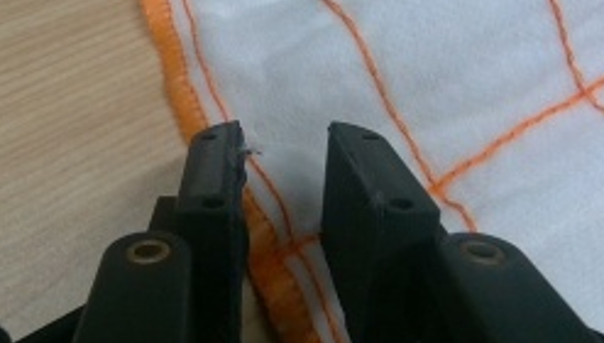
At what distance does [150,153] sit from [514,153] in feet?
0.27

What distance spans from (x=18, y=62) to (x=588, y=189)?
138mm

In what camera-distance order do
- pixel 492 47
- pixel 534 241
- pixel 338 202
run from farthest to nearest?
pixel 492 47 → pixel 534 241 → pixel 338 202

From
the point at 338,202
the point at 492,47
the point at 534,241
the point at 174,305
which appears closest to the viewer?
the point at 174,305

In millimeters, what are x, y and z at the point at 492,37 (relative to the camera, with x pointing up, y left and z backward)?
(34, -48, -140)

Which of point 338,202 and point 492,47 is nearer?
point 338,202

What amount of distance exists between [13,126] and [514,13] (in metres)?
0.13

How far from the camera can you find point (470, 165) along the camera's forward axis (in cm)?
12.5

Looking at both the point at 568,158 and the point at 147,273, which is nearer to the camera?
the point at 147,273

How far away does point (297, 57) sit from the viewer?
0.13 metres

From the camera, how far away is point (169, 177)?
0.384 ft

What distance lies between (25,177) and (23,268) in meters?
0.02

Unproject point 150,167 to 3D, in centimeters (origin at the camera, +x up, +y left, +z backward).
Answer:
(0.1, 3.5, -11.8)

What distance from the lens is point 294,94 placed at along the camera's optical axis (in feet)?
0.39

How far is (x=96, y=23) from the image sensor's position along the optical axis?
134 mm

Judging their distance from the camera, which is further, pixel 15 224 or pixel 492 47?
pixel 492 47

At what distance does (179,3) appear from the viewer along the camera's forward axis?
0.14 metres

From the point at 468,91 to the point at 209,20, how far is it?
0.07 m

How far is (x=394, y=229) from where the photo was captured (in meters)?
0.07

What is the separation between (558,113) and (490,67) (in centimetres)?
1.9

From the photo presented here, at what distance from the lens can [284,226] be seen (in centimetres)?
9.9

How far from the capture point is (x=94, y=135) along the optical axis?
0.12 meters

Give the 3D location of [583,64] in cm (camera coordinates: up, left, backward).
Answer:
(2.6, -6.8, -13.9)
